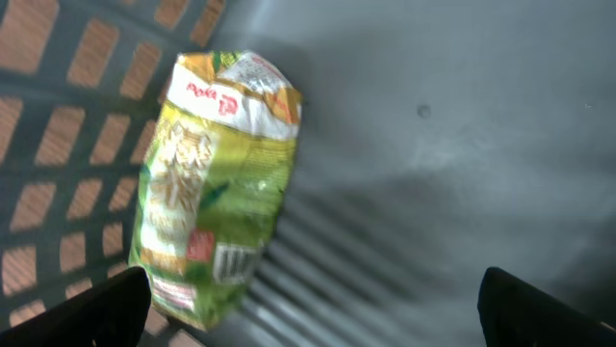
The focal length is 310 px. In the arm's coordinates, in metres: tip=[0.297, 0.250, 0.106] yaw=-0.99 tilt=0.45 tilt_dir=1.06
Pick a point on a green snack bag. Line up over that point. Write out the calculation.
Green snack bag: pixel (221, 150)
Going straight down, the gripper lands at: (340, 225)
Offset right in the image ≈ -0.053 m
Offset up in the image ≈ 0.041 m
Image right, in the arm's axes = (cos(yaw), sin(yaw)) = (cos(-0.99), sin(-0.99)) = (0.549, -0.836)
Image up, in the arm's axes = (-sin(yaw), cos(yaw)) = (0.836, 0.549)
Move = offset right * image right + offset up * image up = -0.053 * (0.549, -0.836) + 0.041 * (0.836, 0.549) = (0.005, 0.067) m
Goal = tip + move = (0.297, 0.250) + (0.005, 0.067) = (0.302, 0.317) m
Length of the move = sqrt(0.005^2 + 0.067^2) = 0.067 m
Lined up to begin with (within 0.02 m)? 0.067 >= 0.02, so no
